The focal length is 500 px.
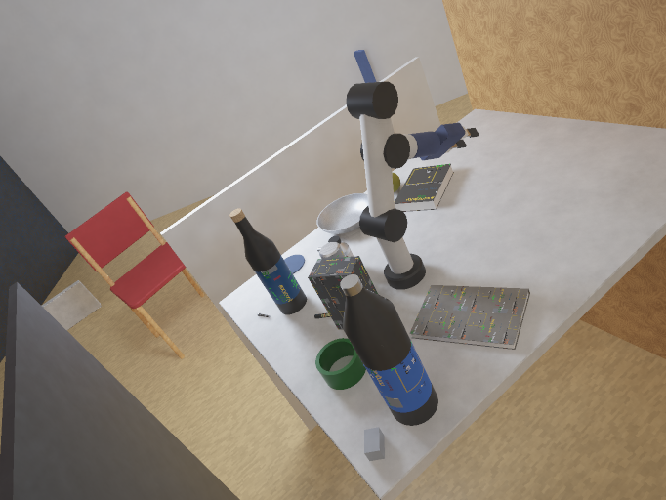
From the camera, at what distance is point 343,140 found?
5.720 feet

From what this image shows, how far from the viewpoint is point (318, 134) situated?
168.7 centimetres

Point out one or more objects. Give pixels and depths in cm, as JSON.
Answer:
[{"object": "book", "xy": [424, 188], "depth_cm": 139.0}, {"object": "block", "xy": [374, 443], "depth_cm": 84.6}]

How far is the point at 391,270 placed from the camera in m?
1.159

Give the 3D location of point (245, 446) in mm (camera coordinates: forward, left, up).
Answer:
(2177, 383, -863)

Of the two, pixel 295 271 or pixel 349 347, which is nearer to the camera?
pixel 349 347

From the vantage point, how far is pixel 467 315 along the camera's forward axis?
995 mm

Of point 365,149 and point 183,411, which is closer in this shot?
point 365,149

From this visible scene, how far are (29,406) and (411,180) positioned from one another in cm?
108.1

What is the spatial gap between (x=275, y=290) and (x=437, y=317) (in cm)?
39.9

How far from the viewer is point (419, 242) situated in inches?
49.72

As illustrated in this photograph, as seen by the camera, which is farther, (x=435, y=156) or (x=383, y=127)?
(x=435, y=156)

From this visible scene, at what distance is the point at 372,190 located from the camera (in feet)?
3.430

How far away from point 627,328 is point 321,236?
116.9cm

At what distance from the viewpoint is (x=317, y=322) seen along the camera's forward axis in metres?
1.185

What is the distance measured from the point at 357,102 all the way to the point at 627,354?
145.6cm

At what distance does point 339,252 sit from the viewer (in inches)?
45.29

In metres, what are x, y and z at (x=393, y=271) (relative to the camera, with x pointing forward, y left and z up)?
(1.156, -0.139, -0.051)
